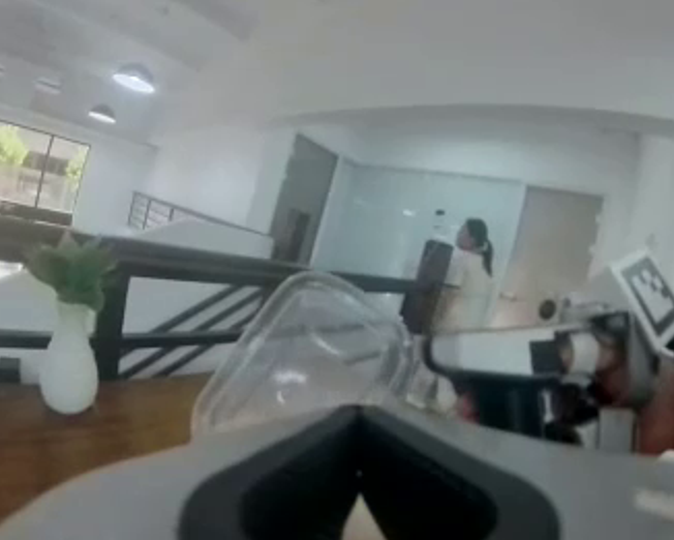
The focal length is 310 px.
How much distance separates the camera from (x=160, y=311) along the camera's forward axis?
2132 millimetres

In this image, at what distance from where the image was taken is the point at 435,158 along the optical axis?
13.183 ft

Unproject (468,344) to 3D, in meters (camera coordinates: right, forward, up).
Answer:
(0.078, 0.176, -0.045)

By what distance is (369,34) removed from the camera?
7.791 ft

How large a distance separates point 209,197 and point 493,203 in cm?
386.6

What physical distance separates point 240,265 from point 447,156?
3.844 m

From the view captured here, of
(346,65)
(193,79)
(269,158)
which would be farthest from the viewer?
(193,79)

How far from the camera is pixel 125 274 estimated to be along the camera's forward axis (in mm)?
623

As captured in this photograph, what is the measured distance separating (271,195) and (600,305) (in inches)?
157.38

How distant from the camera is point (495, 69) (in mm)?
1658

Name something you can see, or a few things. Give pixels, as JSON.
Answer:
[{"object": "clear box", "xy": [300, 348]}]

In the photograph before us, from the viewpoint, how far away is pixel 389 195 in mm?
4489

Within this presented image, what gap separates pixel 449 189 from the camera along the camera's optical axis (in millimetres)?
3938

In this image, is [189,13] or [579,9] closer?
[579,9]

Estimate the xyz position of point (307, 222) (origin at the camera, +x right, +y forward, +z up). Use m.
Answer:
(-0.281, 2.888, 0.446)

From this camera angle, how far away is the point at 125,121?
5.294m

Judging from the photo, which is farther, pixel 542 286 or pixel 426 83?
pixel 542 286

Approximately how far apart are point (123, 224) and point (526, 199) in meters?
7.246
